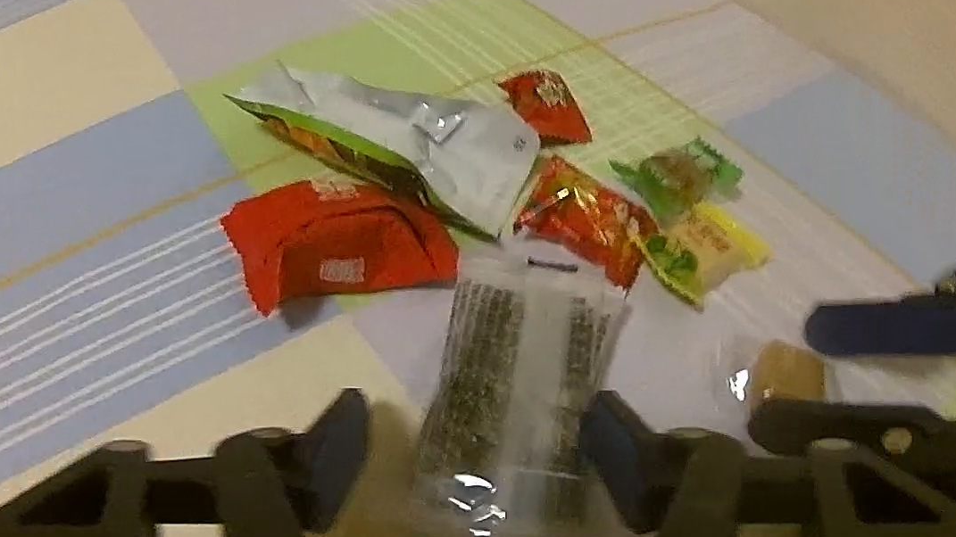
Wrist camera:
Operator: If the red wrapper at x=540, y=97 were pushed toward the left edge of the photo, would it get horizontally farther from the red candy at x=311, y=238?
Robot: No
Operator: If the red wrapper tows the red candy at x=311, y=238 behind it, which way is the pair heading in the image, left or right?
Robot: Right
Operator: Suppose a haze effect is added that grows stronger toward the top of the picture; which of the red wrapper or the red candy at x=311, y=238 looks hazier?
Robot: The red wrapper
